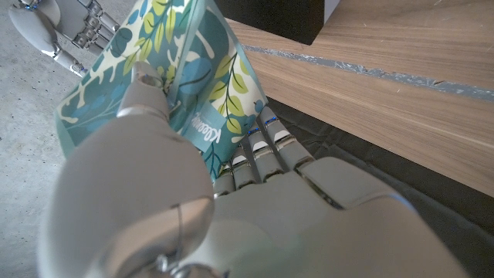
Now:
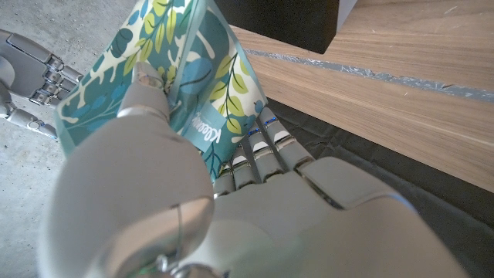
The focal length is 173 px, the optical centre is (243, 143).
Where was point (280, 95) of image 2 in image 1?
[276, 92]
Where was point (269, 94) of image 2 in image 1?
[266, 92]
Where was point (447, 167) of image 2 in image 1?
[440, 168]
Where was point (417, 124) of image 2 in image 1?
[410, 123]
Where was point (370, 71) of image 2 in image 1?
[362, 67]
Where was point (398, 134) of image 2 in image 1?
[392, 133]
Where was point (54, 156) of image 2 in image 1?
[49, 149]
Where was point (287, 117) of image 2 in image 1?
[283, 115]
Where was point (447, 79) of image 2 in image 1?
[438, 75]
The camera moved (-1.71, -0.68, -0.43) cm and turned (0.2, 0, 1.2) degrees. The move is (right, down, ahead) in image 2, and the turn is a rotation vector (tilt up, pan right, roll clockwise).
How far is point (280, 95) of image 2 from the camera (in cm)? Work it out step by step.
Same point in image 1: (276, 92)
Lens distortion: small, but non-square pixels can throw off triangulation
Depth by eye ~ 62.4 cm
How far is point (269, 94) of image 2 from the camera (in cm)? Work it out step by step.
Same point in image 1: (266, 92)
Lens distortion: small
Without the rotation = (266, 92) rotated by (-0.2, 0, -1.2) degrees = (265, 92)
Parallax in x = 265 - 269 = -4 px, too small to triangulate
Depth by eye ~ 69.4 cm
